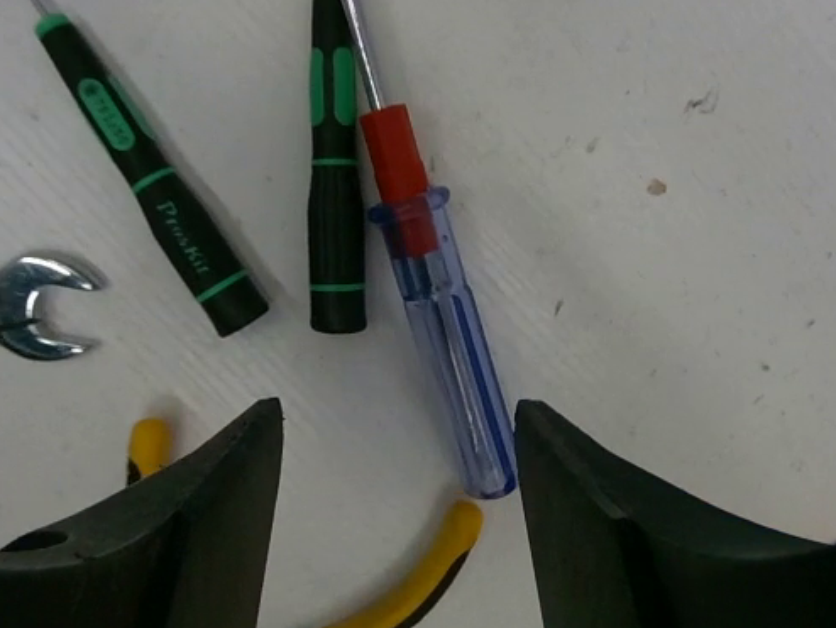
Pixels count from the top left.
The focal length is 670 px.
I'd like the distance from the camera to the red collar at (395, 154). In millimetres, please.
182 mm
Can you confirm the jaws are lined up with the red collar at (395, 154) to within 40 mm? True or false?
true
